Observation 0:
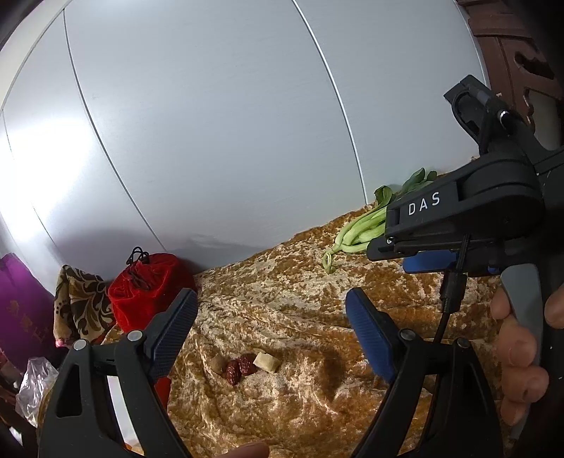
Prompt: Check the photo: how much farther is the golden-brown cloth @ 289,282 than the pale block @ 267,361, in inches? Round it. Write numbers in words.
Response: four inches

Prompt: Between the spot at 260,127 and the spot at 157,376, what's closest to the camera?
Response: the spot at 157,376

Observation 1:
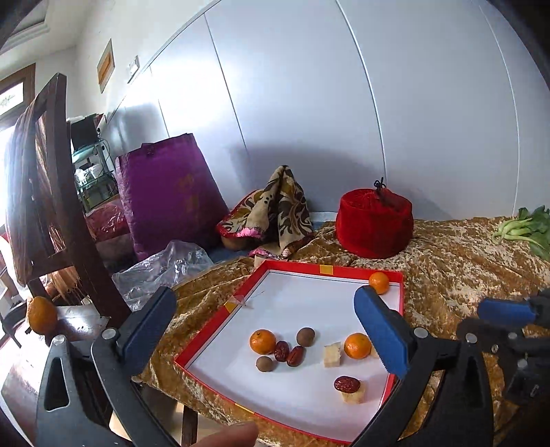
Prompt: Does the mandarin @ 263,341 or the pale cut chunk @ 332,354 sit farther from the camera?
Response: the mandarin

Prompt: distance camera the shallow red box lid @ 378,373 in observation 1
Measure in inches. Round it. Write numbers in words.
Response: seven inches

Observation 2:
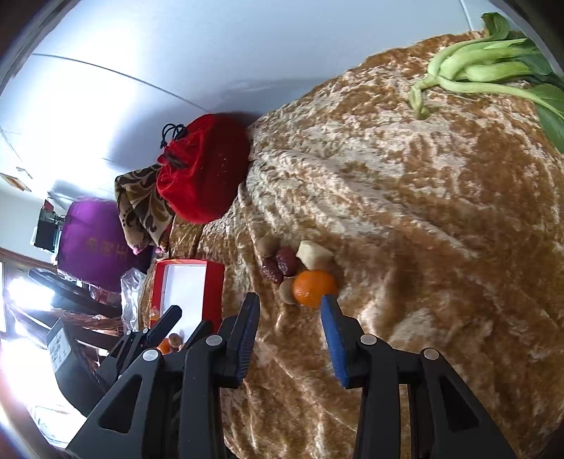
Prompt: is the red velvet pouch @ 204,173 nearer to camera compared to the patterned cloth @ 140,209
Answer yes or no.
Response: yes

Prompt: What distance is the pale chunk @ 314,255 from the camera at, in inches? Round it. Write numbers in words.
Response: six inches

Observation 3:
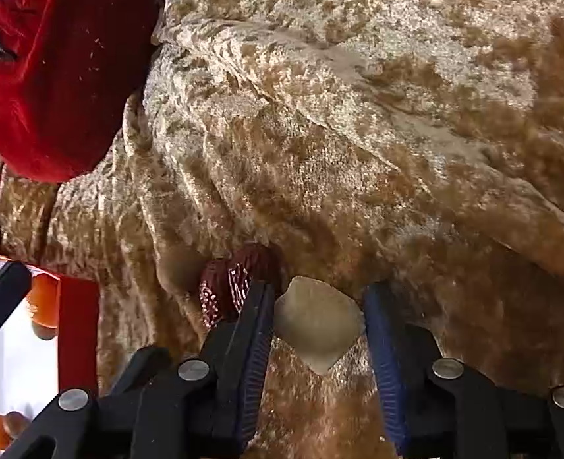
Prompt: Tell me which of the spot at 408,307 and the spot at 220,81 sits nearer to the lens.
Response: the spot at 408,307

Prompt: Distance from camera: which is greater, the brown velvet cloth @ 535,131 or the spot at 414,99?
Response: the spot at 414,99

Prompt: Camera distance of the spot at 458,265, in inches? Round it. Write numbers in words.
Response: four inches

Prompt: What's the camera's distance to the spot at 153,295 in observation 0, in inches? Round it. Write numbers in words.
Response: eleven inches

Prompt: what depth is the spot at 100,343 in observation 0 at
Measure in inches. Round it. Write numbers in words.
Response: eleven inches

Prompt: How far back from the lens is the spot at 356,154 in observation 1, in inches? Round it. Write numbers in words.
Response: eighteen inches

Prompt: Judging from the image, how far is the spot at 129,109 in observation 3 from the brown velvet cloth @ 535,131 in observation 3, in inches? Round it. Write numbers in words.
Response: eight inches

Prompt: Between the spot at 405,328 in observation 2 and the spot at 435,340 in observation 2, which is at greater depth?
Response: the spot at 405,328 in observation 2

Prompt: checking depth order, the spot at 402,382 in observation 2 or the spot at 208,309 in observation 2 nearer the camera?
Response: the spot at 402,382 in observation 2

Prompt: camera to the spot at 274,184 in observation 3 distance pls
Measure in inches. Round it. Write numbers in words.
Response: six inches

